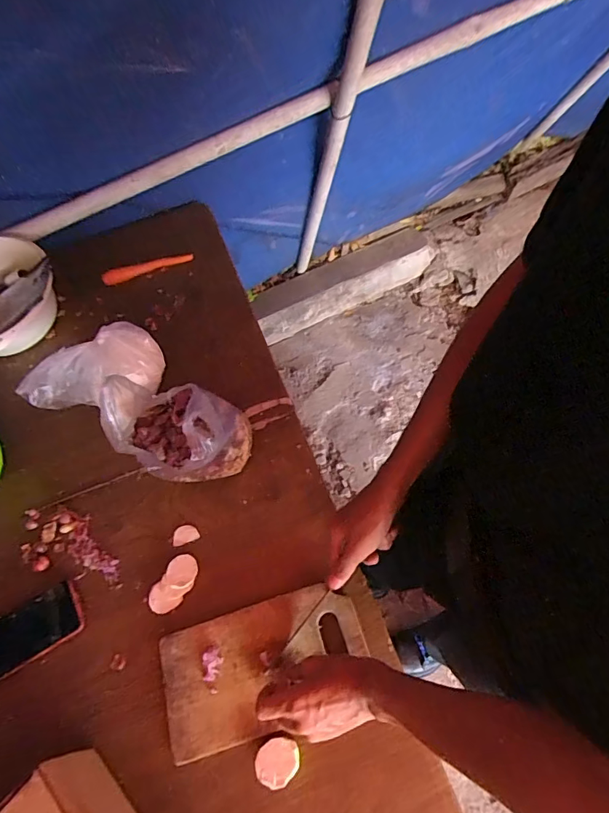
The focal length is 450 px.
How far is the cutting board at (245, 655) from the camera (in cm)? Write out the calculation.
Opposite edges: (165, 707), (364, 636)
True size ~ 25.8 cm
Size in the image = sqrt((364 - 165)**2 + (707 - 636)**2) = 211 px
Depth = focal length * true size / size in the image = 450 * 25.8 / 211 = 55.0 cm
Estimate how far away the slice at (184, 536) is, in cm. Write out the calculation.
Opposite edges: (171, 543), (199, 532)
True size ~ 4.3 cm
Size in the image = sqrt((199 - 171)**2 + (543 - 532)**2) = 30 px
Depth = focal length * true size / size in the image = 450 * 4.3 / 30 = 64.5 cm
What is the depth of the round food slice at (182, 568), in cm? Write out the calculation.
Opposite edges: (164, 573), (198, 572)
True size ~ 4.7 cm
Size in the image = sqrt((198 - 164)**2 + (573 - 572)**2) = 34 px
Depth = focal length * true size / size in the image = 450 * 4.7 / 34 = 62.2 cm
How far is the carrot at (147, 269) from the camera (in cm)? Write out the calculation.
Opposite edges: (102, 280), (193, 254)
True size ~ 19.7 cm
Size in the image = sqrt((193 - 102)**2 + (280 - 254)**2) = 95 px
Depth = focal length * true size / size in the image = 450 * 19.7 / 95 = 93.3 cm
